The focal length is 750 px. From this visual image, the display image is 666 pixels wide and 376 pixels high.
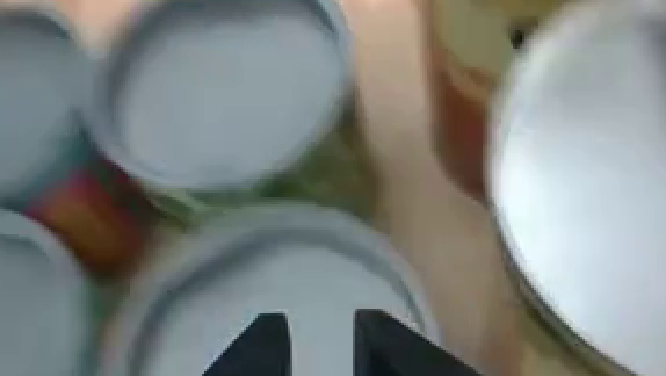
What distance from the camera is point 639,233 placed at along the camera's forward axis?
0.09m

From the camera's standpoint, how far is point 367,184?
0.633ft

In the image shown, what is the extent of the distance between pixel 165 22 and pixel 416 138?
8.0 centimetres

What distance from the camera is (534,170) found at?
10.0cm

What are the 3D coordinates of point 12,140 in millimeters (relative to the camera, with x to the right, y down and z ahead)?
(-77, -12, 174)

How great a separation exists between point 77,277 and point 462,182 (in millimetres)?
104

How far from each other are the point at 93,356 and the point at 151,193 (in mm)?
38

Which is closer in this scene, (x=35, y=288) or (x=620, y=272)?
(x=620, y=272)

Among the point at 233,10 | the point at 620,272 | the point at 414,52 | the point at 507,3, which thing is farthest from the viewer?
the point at 414,52

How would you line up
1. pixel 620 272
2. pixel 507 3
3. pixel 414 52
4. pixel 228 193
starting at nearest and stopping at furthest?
1. pixel 620 272
2. pixel 507 3
3. pixel 228 193
4. pixel 414 52

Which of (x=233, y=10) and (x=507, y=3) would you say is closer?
(x=507, y=3)

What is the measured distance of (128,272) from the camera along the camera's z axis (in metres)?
0.20

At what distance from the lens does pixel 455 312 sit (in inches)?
7.68

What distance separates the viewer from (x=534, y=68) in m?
0.11

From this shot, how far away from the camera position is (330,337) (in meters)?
0.14

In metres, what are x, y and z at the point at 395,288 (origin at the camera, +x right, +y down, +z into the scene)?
(0.011, 0.019, 0.146)

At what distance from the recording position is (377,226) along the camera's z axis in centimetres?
20.9

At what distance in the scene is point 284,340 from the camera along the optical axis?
9.5 centimetres

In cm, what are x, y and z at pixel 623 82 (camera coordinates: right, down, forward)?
(3.8, -1.4, 10.4)

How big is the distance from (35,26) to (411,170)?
0.11 m

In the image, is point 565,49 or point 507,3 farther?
point 507,3

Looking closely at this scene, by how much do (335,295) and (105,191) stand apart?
7.0 centimetres
